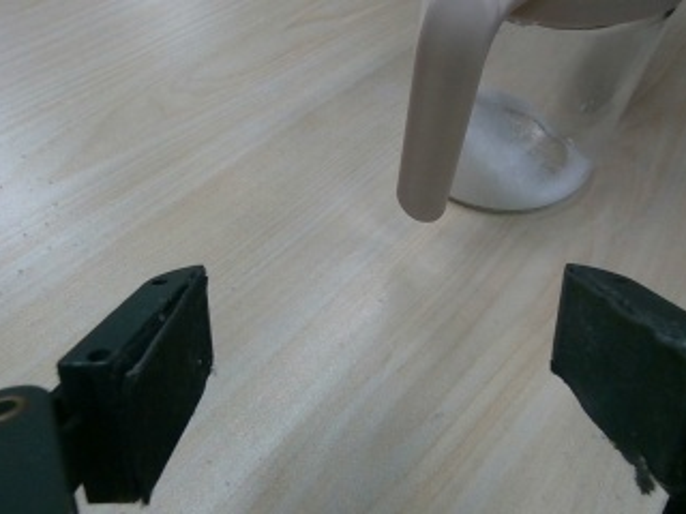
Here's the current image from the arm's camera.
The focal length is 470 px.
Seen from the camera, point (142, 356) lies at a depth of 6.9 centimeters.
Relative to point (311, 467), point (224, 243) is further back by 5.0 centimeters.
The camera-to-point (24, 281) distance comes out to 17.0 centimeters.
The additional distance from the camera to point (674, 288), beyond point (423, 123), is 3.5 centimeters.
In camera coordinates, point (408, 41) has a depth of 26.7 centimeters.
